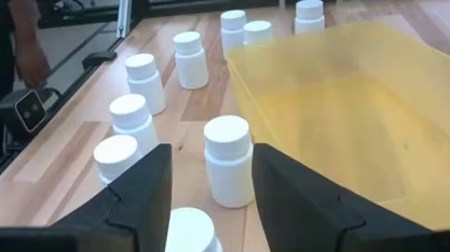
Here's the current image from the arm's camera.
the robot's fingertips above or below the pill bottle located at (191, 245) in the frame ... above
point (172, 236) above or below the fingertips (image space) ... below
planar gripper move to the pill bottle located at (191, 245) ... 0.5 cm left and 8.7 cm down
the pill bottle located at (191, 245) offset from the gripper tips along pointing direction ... 5.3 cm
